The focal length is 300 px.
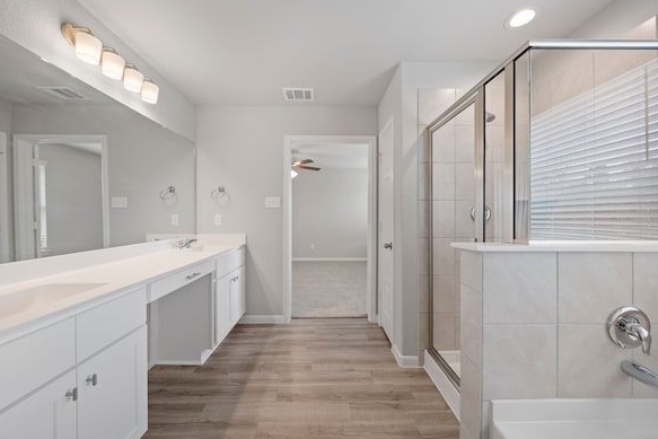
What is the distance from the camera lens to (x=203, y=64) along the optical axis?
7.87 ft

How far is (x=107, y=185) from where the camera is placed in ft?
6.62

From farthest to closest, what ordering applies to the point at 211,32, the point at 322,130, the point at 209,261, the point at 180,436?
the point at 322,130 > the point at 209,261 > the point at 211,32 > the point at 180,436

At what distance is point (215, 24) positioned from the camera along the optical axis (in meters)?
1.88

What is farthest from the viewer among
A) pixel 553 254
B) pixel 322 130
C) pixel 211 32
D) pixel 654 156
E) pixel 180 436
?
pixel 322 130

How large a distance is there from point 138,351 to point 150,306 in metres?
1.03

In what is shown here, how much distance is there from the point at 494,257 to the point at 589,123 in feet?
3.06

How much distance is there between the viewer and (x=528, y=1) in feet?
5.65

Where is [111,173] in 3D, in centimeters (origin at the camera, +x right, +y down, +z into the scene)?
(-147, -31, 205)

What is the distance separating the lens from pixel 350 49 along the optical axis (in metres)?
2.17

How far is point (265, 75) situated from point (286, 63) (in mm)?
271

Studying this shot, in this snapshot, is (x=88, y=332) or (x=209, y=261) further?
(x=209, y=261)

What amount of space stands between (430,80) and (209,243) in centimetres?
263

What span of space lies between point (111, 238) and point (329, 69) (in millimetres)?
2040

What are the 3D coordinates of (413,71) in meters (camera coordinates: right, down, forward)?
(0.66, -1.16, 2.39)

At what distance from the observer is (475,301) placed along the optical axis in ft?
3.85

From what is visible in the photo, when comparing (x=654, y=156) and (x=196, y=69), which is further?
(x=196, y=69)

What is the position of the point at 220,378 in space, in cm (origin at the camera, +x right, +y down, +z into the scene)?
(-77, 114, 218)

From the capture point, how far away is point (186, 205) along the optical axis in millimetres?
3080

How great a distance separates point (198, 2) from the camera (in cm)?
170

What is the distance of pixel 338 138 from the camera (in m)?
3.28

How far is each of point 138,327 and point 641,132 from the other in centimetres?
250
